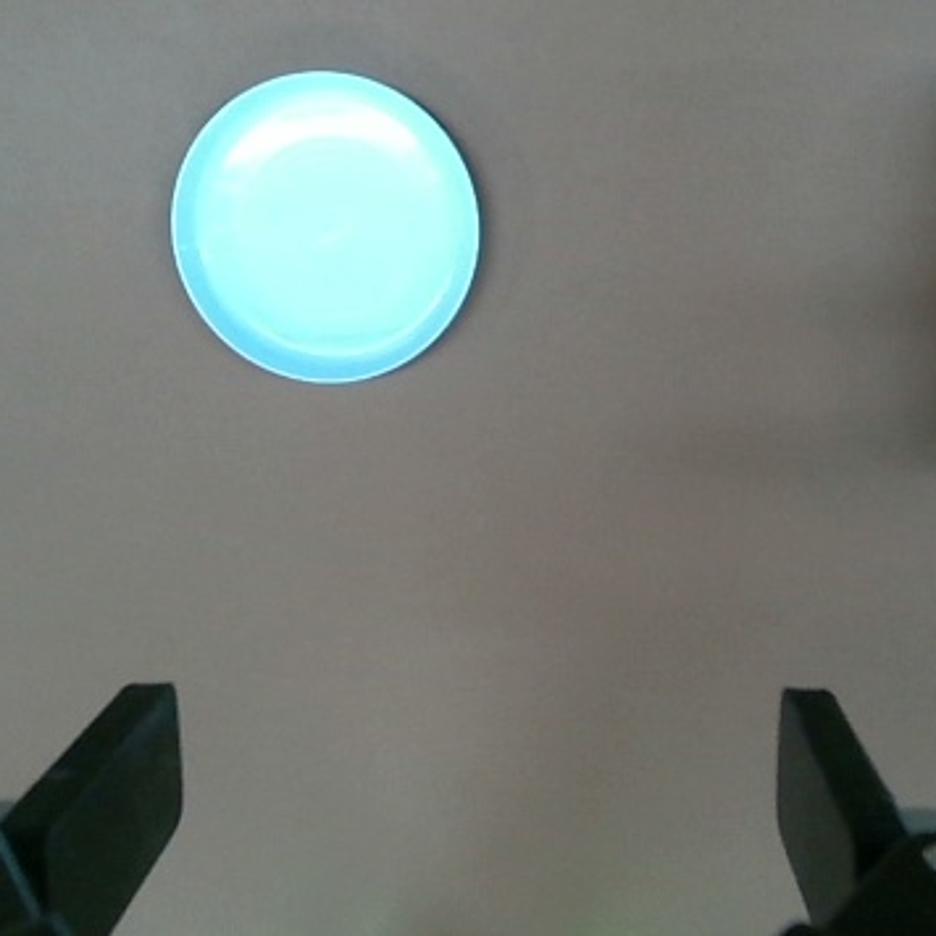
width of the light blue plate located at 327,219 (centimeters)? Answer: Something like 18cm.
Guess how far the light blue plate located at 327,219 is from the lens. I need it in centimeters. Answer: Depth: 62cm.
